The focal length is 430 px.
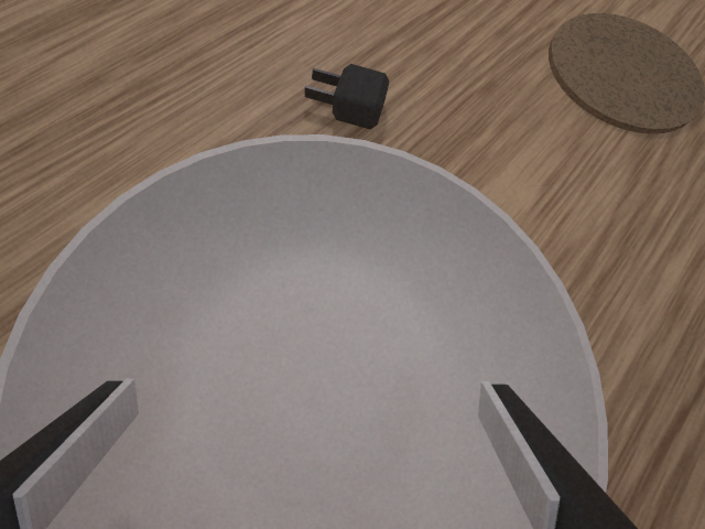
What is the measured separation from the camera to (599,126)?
240mm

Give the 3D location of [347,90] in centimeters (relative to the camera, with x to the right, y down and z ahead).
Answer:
(-0.2, -8.3, 20.6)

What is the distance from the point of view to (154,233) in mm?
157

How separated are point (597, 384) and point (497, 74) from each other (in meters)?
0.184

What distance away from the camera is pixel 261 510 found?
5.64 inches

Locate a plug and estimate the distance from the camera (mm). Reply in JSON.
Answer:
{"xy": [353, 94], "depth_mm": 205}

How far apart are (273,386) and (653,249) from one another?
0.189m

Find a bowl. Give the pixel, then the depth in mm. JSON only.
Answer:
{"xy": [302, 345], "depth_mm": 167}

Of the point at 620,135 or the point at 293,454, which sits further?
the point at 620,135

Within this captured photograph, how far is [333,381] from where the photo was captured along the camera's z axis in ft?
0.535

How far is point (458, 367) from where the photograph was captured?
16.7cm

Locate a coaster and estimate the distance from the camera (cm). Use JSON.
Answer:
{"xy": [626, 73], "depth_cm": 25.5}

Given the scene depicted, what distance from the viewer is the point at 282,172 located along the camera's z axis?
171mm

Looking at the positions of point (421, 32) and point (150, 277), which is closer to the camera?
point (150, 277)

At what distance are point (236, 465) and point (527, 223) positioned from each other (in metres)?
0.163

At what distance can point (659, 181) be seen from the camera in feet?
0.749

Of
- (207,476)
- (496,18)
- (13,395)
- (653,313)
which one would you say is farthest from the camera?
(496,18)

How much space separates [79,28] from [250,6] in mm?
91

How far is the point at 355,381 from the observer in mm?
164

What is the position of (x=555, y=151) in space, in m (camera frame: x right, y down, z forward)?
(0.107, -0.060, 0.229)
